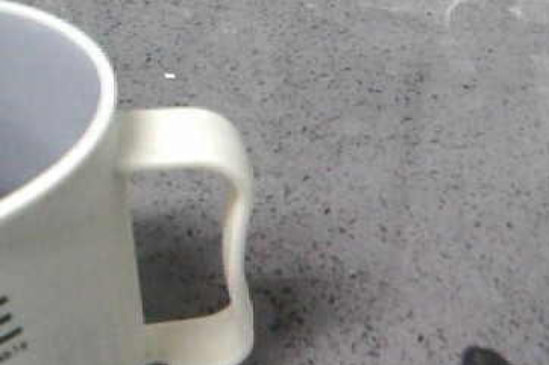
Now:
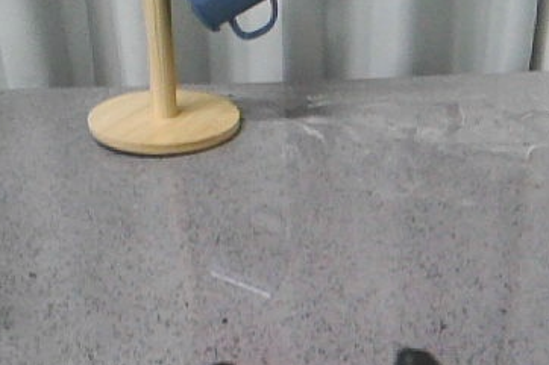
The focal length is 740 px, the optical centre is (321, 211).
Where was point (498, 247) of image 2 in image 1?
[404, 235]
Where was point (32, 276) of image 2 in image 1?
out of view
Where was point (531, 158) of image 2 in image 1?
[453, 25]
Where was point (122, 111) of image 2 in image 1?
out of view
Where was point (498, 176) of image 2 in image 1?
[402, 64]
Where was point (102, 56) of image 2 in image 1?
out of view
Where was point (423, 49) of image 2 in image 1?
out of view
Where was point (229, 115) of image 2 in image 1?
out of view
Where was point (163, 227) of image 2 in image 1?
out of view
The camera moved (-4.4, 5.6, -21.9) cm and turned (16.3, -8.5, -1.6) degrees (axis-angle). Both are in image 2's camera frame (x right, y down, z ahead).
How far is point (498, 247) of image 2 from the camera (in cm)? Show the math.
In image 1: (404, 235)
Lens distortion: small
Without the rotation = (404, 235) rotated by (-16.3, 8.5, 1.6) degrees = (522, 462)
Parallax in y = 462 - 247 = 215 px
Pixels from centre = 462 - 211 = 251 px
Depth = (focal length * move down - pixels from centre * move ahead) / parallax = (740 * 5.6 - 251 * (-21.9)) / 215 = (4144 - (-5496.9)) / 215 = 9640.9 / 215 = 44.8 cm
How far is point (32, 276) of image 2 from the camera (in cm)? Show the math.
In image 1: out of view, so can't triangulate
Depth ~ 42.4 cm
